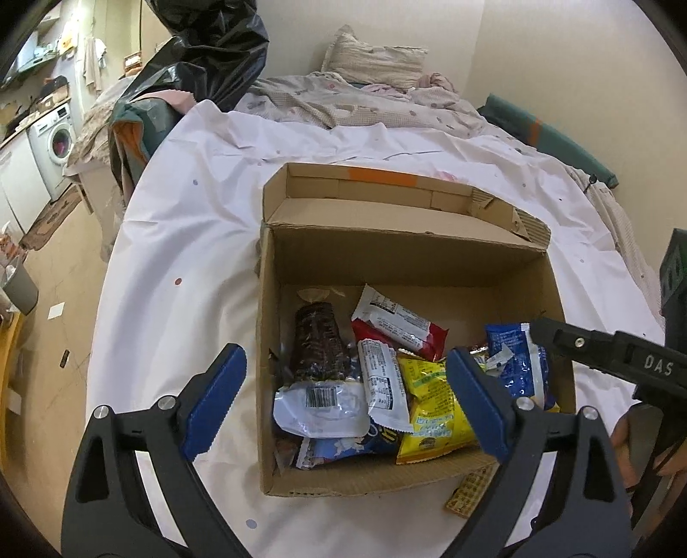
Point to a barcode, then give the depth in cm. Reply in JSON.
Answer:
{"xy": [322, 396], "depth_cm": 18.3}

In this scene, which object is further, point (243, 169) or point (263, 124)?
point (263, 124)

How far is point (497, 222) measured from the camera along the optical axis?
31.5cm

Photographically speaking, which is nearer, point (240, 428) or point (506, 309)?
point (240, 428)

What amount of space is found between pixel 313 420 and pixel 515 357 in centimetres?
18.8

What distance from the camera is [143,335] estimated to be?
236 mm

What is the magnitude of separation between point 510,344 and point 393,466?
153mm

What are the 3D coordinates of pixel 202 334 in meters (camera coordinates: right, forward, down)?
(-0.157, 0.255, 0.064)

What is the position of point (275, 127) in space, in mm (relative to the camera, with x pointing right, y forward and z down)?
(-178, 583, -376)

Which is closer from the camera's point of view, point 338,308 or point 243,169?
point 338,308

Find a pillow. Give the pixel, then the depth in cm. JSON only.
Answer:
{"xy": [374, 56], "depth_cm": 105.4}

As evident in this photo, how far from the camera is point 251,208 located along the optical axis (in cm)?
40.4

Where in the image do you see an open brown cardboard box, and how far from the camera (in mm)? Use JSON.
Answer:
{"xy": [399, 253], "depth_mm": 225}

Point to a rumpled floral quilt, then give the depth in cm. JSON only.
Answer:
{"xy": [344, 98], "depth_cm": 82.8}

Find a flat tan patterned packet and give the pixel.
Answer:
[468, 494]

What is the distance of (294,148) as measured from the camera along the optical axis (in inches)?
22.78

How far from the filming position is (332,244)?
20.8 centimetres

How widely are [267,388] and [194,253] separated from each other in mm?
246

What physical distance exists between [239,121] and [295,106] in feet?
1.203

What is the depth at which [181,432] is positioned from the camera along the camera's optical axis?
56mm

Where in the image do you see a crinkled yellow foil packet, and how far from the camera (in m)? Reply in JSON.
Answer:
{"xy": [434, 407], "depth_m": 0.180}

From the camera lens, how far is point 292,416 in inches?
6.69

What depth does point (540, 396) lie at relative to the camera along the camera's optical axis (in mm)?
168
